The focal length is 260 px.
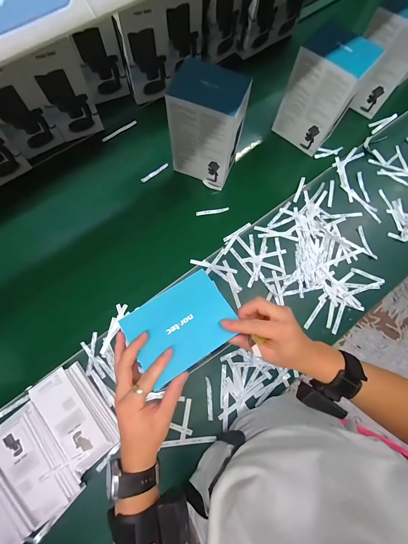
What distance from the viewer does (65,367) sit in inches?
21.58

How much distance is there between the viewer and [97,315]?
29.36 inches

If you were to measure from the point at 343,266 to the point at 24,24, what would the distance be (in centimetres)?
70.7

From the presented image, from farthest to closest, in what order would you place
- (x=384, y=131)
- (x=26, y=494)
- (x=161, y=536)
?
1. (x=384, y=131)
2. (x=26, y=494)
3. (x=161, y=536)

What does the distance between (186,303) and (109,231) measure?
52.7cm

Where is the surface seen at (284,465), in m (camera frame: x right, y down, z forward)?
(0.101, 0.244, 0.324)

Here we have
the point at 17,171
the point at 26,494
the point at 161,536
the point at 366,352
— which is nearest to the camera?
the point at 161,536

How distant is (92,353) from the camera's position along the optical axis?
22.64 inches

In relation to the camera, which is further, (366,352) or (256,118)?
(366,352)

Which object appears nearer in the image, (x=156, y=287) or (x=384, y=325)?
(x=156, y=287)

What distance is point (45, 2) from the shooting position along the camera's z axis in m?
0.086

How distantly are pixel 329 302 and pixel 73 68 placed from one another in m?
0.810

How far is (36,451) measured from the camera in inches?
19.55

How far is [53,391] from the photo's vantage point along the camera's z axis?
527 mm

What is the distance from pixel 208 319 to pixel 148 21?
2.355 ft

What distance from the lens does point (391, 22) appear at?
607 millimetres

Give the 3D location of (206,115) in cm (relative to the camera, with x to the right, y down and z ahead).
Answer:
(0.5, -31.6, 51.7)

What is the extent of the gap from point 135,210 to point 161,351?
0.569 m

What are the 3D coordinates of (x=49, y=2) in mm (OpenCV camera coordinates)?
(-52, -91, 87)

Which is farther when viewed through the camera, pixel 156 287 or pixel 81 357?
pixel 156 287

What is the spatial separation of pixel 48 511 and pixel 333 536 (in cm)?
51.9

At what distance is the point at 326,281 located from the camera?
25.16 inches

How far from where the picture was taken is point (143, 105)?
76.9 cm
